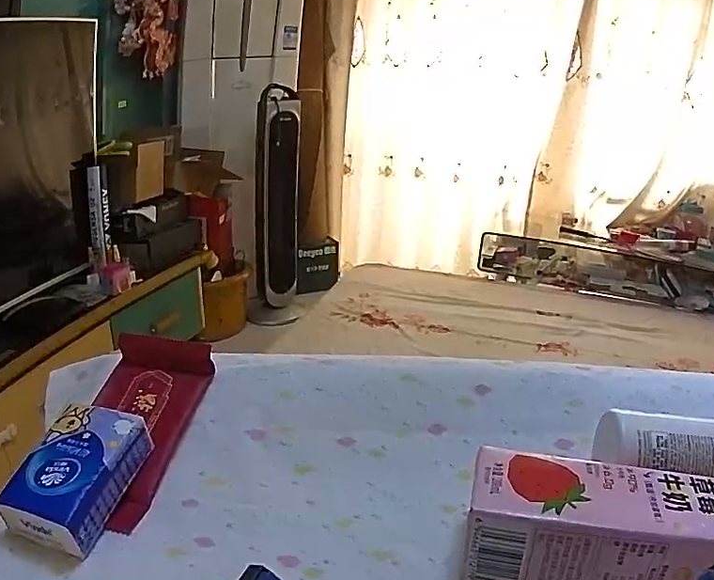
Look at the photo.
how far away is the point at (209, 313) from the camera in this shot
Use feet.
7.2 feet
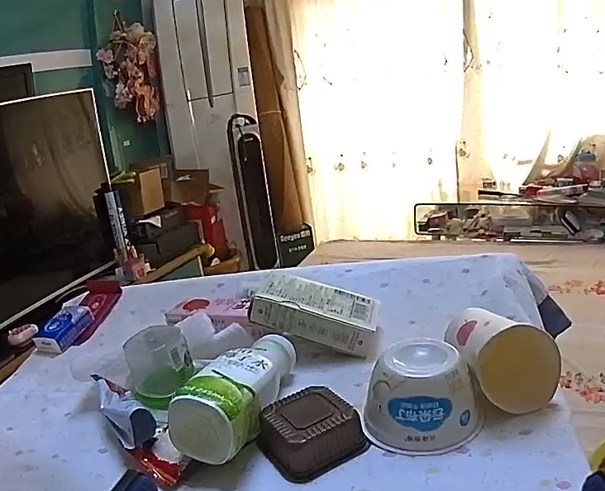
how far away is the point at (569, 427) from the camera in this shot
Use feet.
1.0 feet
